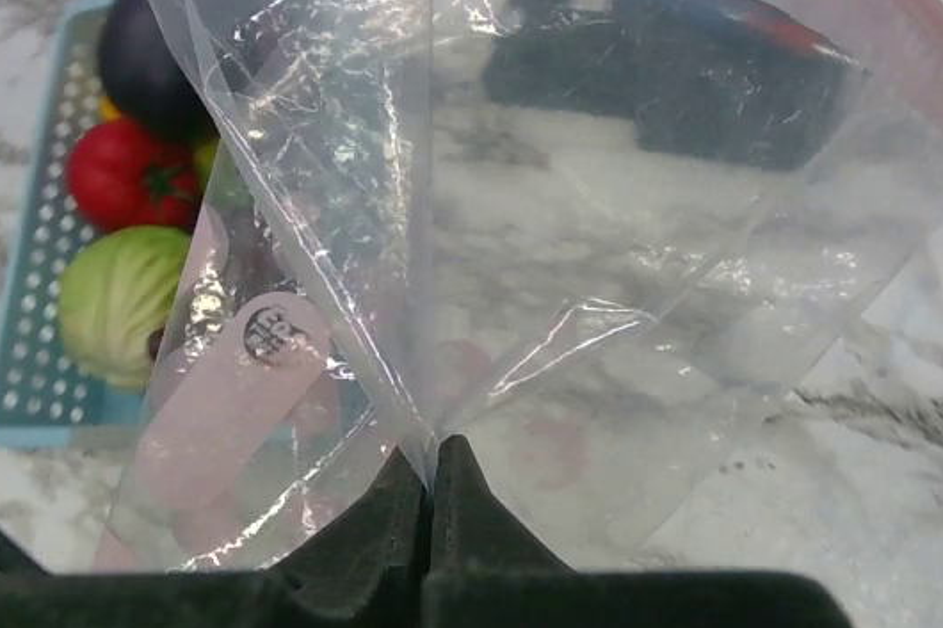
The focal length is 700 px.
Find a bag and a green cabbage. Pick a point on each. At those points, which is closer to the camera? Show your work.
Bag: pixel (579, 184), depth ≈ 42.0 cm
Green cabbage: pixel (120, 281), depth ≈ 38.0 cm
Depths: 38.0 < 42.0
Closer: green cabbage
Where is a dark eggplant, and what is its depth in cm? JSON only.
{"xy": [145, 80], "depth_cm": 37.1}
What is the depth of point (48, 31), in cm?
58.4
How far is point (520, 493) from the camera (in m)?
0.381
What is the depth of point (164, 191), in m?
0.436
